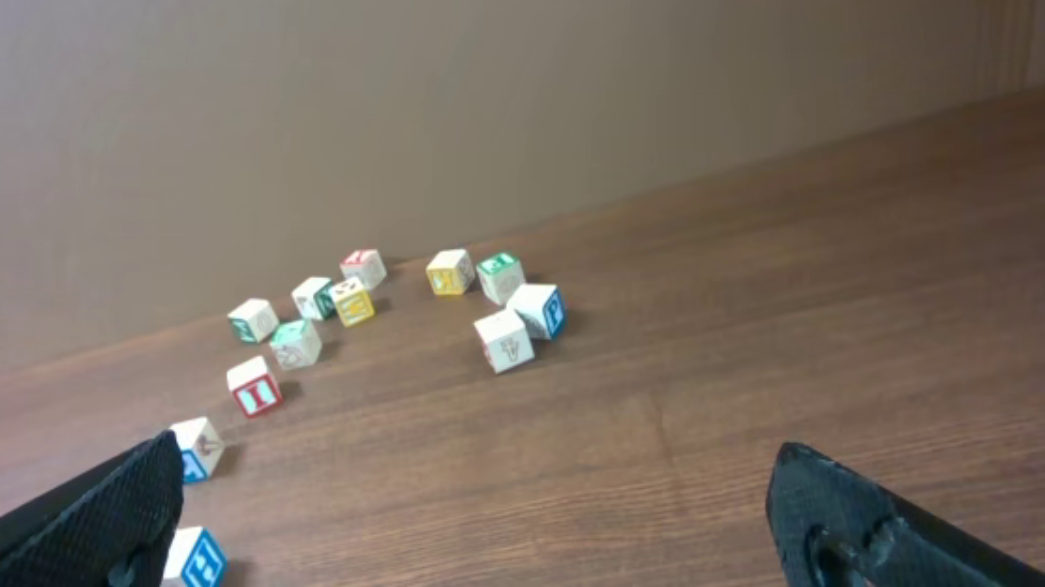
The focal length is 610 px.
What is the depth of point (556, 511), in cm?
31.2
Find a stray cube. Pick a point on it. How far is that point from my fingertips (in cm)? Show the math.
Where the fingertips would meet: pixel (474, 471), depth ≈ 9.5 cm
Stray cube: pixel (250, 379), depth ≈ 46.1 cm
Forward = object depth - fingertip depth = 46.1 - 9.5 = 36.6 cm
Right of the fingertips ≈ -17.1 cm
Down from the fingertips ≈ 6.5 cm
Distance = √(forward² + right² + down²) = √(36.6² + (-17.1)² + 6.5²) = 40.9 cm
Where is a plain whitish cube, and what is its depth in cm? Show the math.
Position in the image: (501, 327)
Edges: (495, 313), (515, 366)
Span in pixels = √((515 - 495)² + (366 - 313)²) = 57 px
Actual span ≈ 3.9 cm
Depth = focal length × actual span / span in pixels = 610 × 3.9 / 57 = 41.7 cm
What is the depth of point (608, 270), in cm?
51.0
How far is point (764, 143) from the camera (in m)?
0.607
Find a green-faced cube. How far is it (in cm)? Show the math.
Position in the image: (501, 270)
Edges: (484, 292), (517, 259)
Span in pixels = √((517 - 484)² + (292 - 259)²) = 47 px
Actual span ≈ 4.0 cm
Depth = focal length × actual span / span in pixels = 610 × 4.0 / 47 = 51.9 cm
